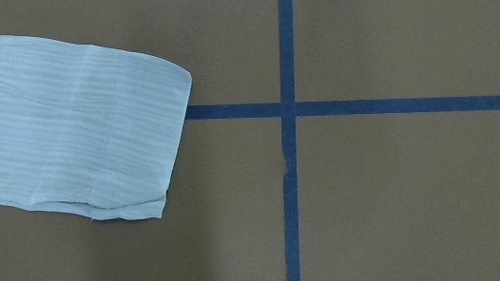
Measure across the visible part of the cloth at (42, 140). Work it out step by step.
True span ≈ 12.3 cm
Edges: (33, 210), (56, 41)
Apparent span = √((56 − 33)² + (210 − 41)²) = 171 px
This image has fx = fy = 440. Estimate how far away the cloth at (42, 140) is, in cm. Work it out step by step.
Distance from the camera = focal length × true span ÷ apparent span = 440 × 12.3 ÷ 171 = 31.6 cm
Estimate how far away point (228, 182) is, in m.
0.312
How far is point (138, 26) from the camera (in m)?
0.316
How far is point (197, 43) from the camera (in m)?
0.314
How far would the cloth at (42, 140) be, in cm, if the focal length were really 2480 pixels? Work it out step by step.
Distance from the camera = focal length × true span ÷ apparent span = 2480 × 12.3 ÷ 171 = 178.4 cm
